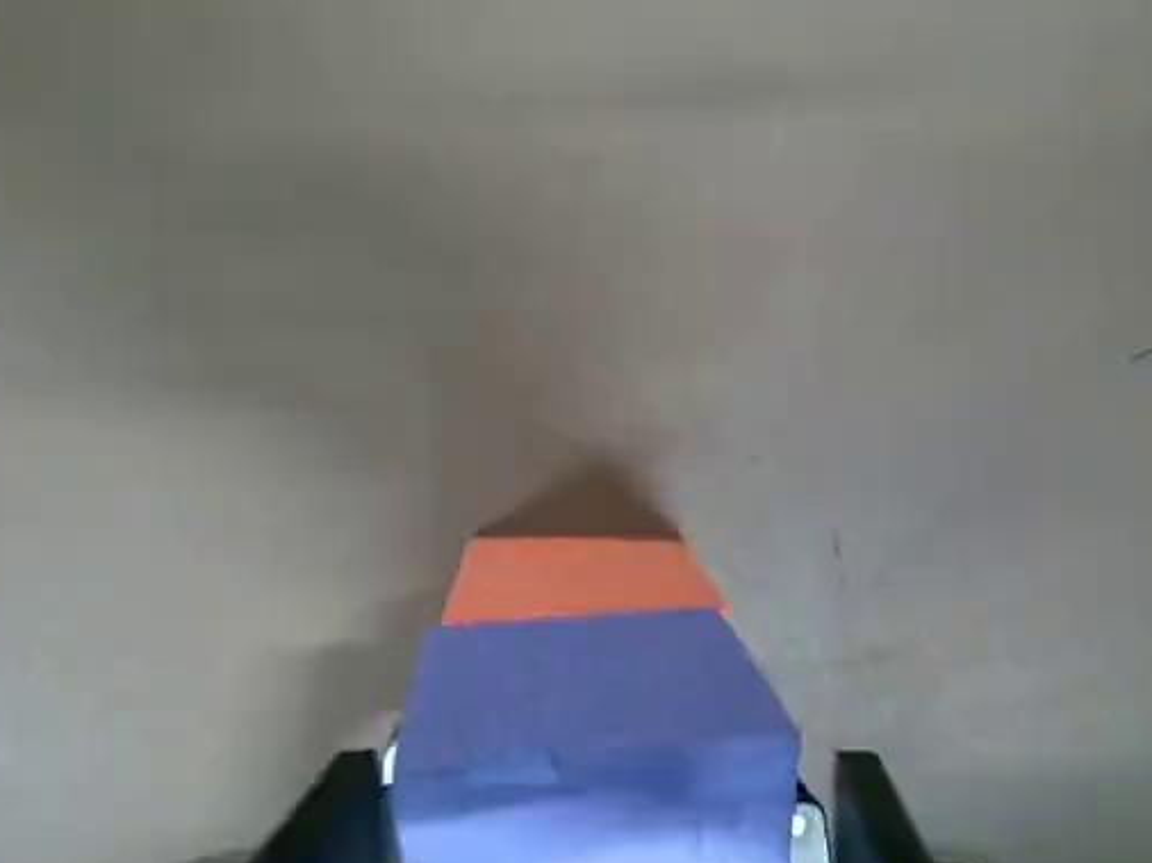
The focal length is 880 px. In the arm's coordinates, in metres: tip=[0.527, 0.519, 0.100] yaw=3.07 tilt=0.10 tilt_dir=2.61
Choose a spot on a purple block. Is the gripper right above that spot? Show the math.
Purple block: pixel (597, 784)
Where the gripper would land: (614, 768)
Offset right in the image ≈ -0.003 m
Offset up in the image ≈ 0.018 m
Image right, in the arm's axes = (cos(yaw), sin(yaw)) = (cos(3.07), sin(3.07)) = (-0.997, 0.072)
Image up, in the arm's axes = (-sin(yaw), cos(yaw)) = (-0.072, -0.997)
Move = offset right × image right + offset up × image up = -0.003 × (-0.997, 0.072) + 0.018 × (-0.072, -0.997) = (0.002, -0.018) m
Goal = tip + move = (0.527, 0.519) + (0.002, -0.018) = (0.529, 0.501) m
Length of the move = √(0.002² + (-0.018)²) = 0.018 m
Lined up (within 0.02 m)? 0.018 < 0.02, so yes
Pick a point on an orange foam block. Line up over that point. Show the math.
Orange foam block: pixel (511, 579)
Where the gripper would land: (614, 768)
Offset right in the image ≈ -0.021 m
Offset up in the image ≈ 0.020 m
Image right, in the arm's axes = (cos(yaw), sin(yaw)) = (cos(3.07), sin(3.07)) = (-0.997, 0.072)
Image up, in the arm's axes = (-sin(yaw), cos(yaw)) = (-0.072, -0.997)
Move = offset right × image right + offset up × image up = -0.021 × (-0.997, 0.072) + 0.020 × (-0.072, -0.997) = (0.019, -0.021) m
Goal = tip + move = (0.527, 0.519) + (0.019, -0.021) = (0.546, 0.498) m
Length of the move = √(0.019² + (-0.021)²) = 0.028 m
Lined up to begin with (within 0.02 m)? 0.028 ≥ 0.02, so no
